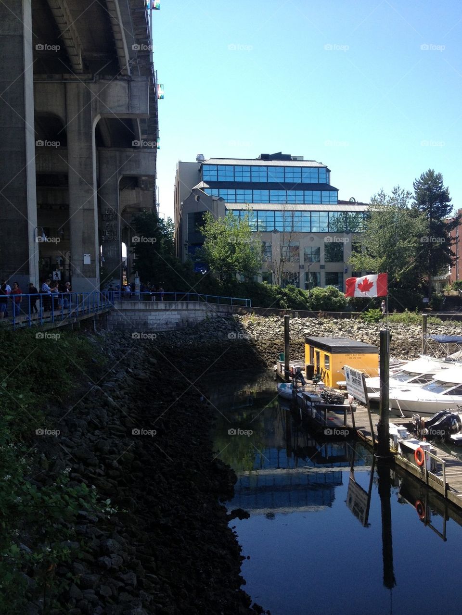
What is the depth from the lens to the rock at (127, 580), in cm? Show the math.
Opposite edges: (119, 577), (136, 577)
Physical size across the view ≈ 25.5 cm
Size in pixels = 136 − 119 = 17 px
Focal length ≈ 560 px
Depth = focal length × physical size ÷ size in pixels = 560 × 25.5 ÷ 17 = 840.0 cm
